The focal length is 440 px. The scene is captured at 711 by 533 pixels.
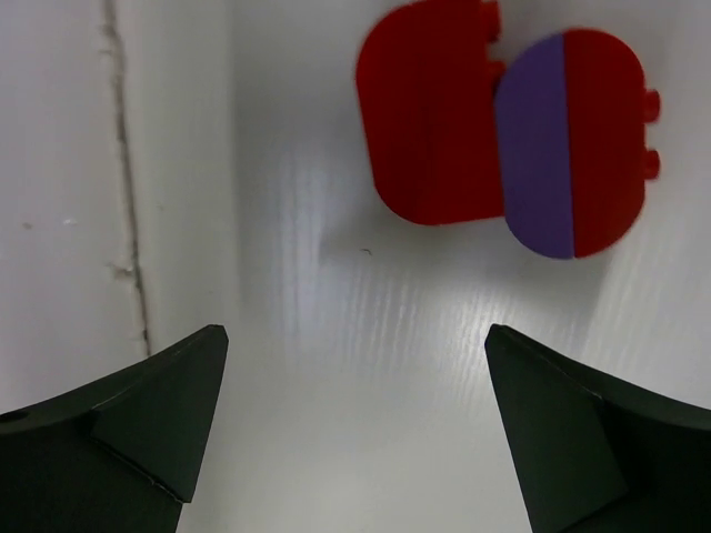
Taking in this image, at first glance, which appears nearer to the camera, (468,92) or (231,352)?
(468,92)

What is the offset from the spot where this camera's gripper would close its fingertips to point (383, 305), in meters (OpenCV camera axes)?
(0.011, -0.007, 0.038)

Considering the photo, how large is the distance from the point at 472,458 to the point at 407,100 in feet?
0.530

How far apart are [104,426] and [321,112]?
0.127 m

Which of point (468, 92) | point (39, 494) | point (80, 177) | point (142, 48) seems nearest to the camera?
point (39, 494)

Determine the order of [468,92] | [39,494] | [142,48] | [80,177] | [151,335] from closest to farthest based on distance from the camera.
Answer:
[39,494], [468,92], [142,48], [80,177], [151,335]

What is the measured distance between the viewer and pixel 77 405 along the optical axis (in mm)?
80

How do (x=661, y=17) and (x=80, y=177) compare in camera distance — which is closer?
(x=661, y=17)

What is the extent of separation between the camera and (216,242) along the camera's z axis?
0.196 metres

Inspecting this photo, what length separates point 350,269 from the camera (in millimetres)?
184

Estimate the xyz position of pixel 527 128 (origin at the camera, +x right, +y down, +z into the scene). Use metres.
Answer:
(0.046, -0.040, 0.121)

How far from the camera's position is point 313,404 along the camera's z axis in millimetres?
215

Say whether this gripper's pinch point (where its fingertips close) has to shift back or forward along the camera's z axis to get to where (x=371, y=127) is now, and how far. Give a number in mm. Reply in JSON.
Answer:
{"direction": "back", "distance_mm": 18}

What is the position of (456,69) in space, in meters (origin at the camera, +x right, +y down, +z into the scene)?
(0.026, -0.056, 0.121)

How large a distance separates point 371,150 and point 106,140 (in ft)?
0.414

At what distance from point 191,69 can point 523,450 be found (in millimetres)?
178

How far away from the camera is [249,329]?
8.20 inches

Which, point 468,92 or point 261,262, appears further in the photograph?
point 261,262

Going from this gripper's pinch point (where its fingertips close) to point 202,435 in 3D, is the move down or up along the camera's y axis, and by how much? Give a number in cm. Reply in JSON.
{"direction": "down", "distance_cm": 2.6}

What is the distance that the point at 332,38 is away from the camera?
154mm

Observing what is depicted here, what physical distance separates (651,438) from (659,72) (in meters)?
0.121

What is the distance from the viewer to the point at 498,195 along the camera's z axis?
0.427ft

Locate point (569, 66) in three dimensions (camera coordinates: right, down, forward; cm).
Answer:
(5.4, -5.4, 11.4)

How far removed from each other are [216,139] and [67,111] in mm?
68

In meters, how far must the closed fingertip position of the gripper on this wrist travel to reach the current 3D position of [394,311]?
0.041

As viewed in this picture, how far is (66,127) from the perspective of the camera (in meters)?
0.188

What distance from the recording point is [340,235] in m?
0.180
